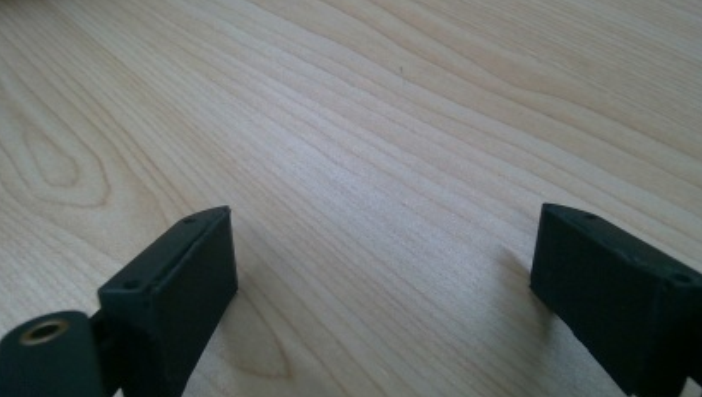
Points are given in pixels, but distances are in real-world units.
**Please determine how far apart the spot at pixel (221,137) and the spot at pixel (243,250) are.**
4 centimetres

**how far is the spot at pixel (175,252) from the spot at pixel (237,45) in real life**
11 centimetres

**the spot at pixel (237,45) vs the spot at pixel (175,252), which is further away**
the spot at pixel (237,45)

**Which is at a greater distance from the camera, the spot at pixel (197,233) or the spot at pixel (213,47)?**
the spot at pixel (213,47)

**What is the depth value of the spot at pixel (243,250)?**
11 centimetres

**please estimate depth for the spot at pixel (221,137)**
13 centimetres

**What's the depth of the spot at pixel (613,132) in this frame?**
13 centimetres

